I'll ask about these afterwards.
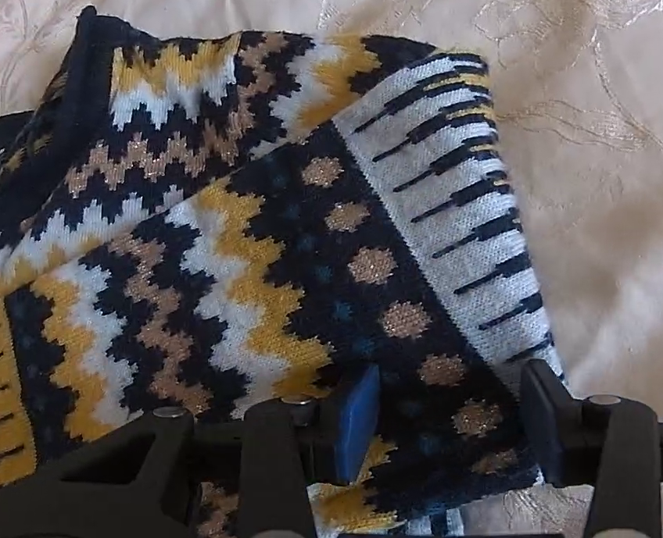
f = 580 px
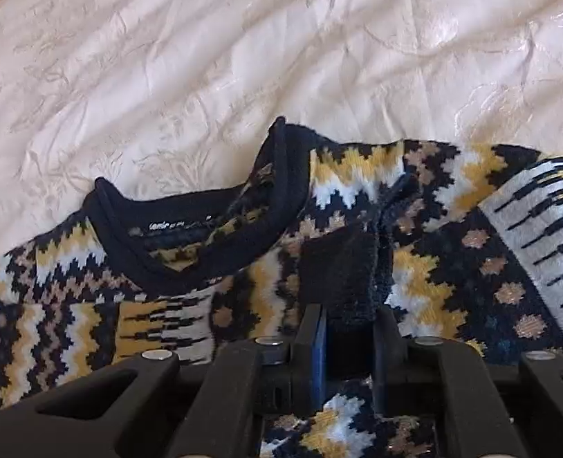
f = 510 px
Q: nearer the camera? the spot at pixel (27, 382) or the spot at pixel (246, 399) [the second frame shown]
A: The spot at pixel (246, 399)
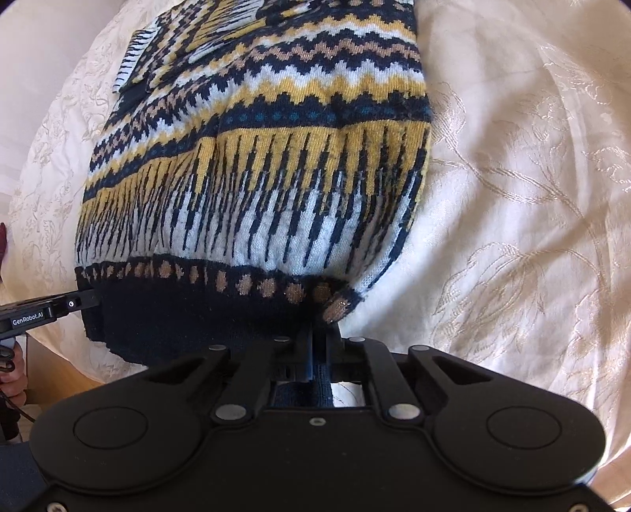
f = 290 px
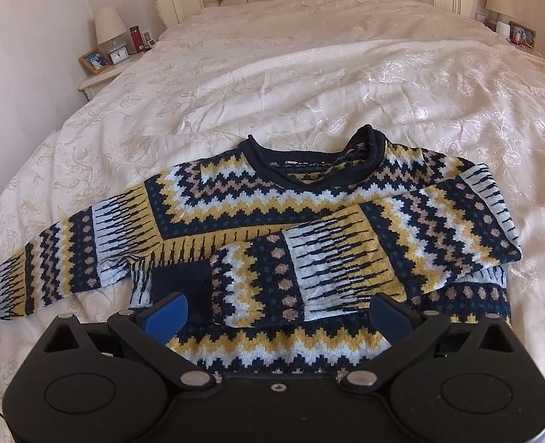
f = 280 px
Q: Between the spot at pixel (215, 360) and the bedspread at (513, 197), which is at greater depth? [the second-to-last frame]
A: The bedspread at (513, 197)
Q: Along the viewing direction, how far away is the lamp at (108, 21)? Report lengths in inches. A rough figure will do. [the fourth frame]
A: Roughly 46 in
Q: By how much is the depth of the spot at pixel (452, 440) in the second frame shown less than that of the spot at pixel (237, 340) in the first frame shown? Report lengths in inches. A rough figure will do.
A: 4 in
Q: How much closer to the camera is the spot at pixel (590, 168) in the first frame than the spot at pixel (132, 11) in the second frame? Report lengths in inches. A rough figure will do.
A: 16 in
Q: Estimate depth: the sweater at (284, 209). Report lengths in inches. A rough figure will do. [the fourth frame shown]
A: Roughly 12 in
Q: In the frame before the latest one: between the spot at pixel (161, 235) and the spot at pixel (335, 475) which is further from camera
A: The spot at pixel (161, 235)
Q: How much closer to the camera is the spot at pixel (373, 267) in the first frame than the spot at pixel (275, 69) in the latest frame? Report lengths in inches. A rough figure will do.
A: 16 in
